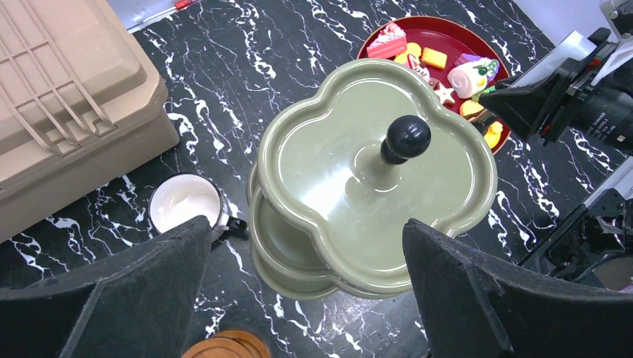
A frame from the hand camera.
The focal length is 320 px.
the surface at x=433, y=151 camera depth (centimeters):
28.9
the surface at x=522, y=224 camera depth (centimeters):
55.2
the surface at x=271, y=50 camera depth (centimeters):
57.4
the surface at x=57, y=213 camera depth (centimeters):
46.2
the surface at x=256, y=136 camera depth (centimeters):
53.0
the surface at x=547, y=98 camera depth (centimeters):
32.1
